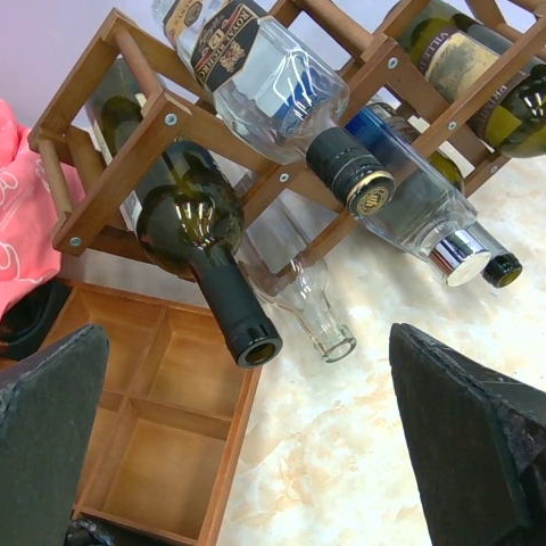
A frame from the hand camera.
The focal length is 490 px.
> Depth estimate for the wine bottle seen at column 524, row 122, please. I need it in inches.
~15.5 in
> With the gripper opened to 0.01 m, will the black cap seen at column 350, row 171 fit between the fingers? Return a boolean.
false
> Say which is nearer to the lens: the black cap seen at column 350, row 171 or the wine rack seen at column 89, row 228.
the black cap
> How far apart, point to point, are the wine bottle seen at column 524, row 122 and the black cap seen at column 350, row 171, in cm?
~23.3 cm
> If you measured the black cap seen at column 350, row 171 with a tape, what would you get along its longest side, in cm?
~5.2 cm
